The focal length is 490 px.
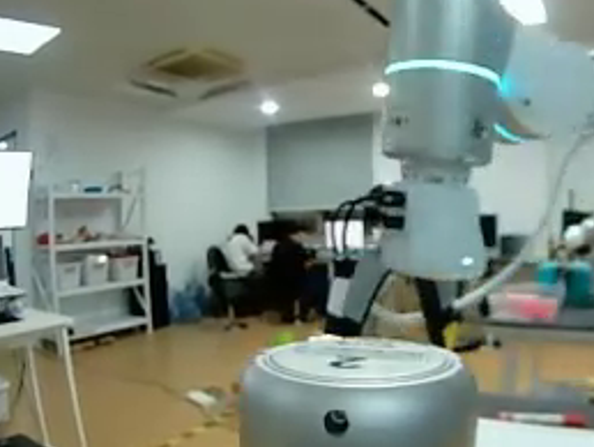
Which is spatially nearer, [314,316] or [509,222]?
[509,222]

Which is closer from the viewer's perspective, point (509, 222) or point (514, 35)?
point (514, 35)

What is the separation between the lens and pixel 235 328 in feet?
16.532

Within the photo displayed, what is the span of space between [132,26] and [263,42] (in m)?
1.089

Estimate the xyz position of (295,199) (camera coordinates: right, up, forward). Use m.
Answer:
(-0.017, 0.295, 5.958)

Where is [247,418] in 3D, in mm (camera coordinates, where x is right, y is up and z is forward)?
(-11, -39, 94)

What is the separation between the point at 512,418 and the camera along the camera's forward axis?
26.82 inches

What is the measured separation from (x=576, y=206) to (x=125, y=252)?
469.3 cm

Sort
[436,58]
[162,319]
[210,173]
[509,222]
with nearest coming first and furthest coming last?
[436,58] < [509,222] < [162,319] < [210,173]

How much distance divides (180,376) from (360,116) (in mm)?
3560

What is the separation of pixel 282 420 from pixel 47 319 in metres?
2.089

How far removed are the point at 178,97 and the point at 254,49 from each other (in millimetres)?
1477

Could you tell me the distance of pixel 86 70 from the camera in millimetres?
4139

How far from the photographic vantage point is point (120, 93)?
16.095 feet

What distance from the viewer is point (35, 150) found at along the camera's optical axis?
14.406 ft

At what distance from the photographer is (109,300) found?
190.62 inches

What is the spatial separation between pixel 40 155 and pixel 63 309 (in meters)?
1.541

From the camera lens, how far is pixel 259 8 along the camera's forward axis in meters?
3.226

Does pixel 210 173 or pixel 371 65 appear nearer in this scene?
pixel 371 65

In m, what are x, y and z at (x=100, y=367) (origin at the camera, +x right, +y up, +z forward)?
(-1.631, -1.113, 3.626)

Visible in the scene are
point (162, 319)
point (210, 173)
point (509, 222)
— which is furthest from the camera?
point (210, 173)

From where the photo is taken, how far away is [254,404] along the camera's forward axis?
9.2cm

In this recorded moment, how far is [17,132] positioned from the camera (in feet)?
14.749
